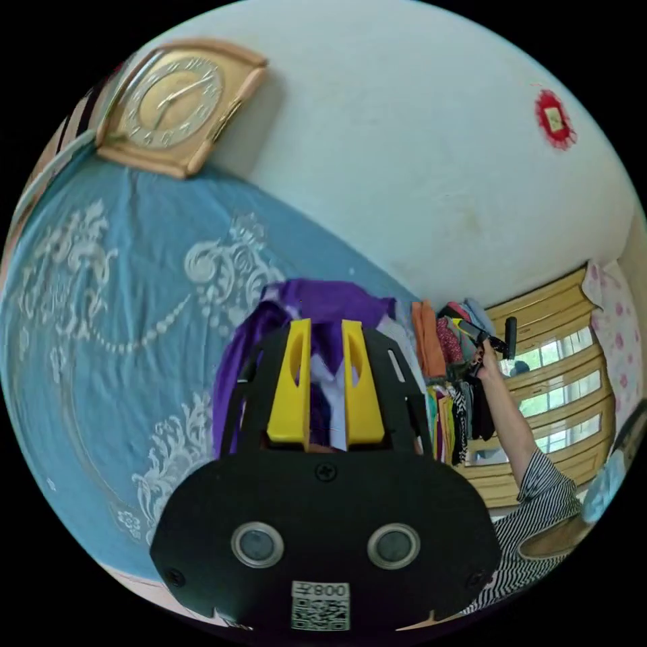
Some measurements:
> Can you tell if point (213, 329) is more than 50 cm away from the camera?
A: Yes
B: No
B
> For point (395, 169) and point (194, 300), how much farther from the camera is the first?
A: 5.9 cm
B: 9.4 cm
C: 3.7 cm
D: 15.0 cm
D
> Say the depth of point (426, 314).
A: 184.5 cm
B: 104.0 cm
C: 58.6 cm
B
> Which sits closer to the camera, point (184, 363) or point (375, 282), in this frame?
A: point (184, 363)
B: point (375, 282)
A
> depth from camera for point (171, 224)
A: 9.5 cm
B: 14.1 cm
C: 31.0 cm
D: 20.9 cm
C
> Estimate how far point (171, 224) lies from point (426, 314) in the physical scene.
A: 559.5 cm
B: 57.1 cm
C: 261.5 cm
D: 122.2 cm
D
